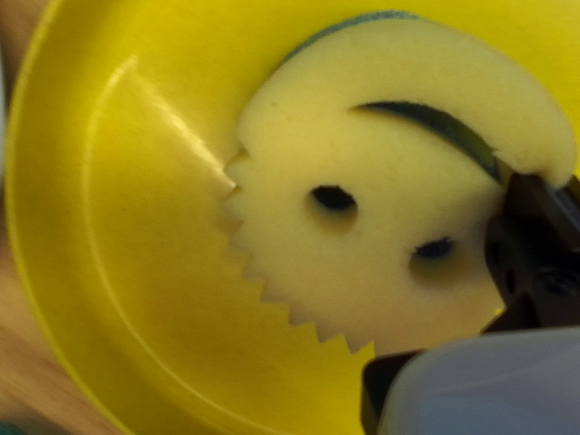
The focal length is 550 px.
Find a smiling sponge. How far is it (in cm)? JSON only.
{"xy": [399, 169], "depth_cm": 14.6}
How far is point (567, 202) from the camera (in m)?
0.135
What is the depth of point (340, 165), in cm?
14.7
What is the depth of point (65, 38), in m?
0.157
